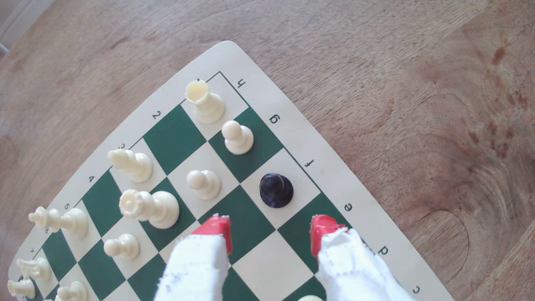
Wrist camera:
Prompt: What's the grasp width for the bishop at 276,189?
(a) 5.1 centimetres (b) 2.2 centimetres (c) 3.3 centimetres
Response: (b)

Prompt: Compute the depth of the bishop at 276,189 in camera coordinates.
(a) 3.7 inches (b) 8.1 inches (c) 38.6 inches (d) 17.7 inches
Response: (b)

